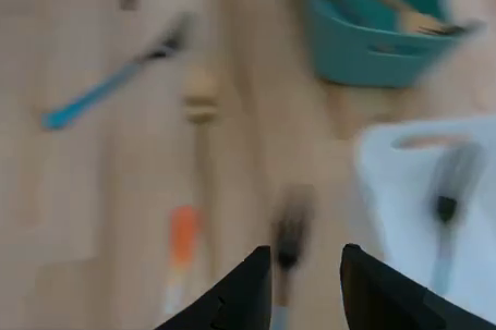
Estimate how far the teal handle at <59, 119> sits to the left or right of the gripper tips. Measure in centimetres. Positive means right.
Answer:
-20.0
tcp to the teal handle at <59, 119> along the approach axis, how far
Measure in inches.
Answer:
8.5
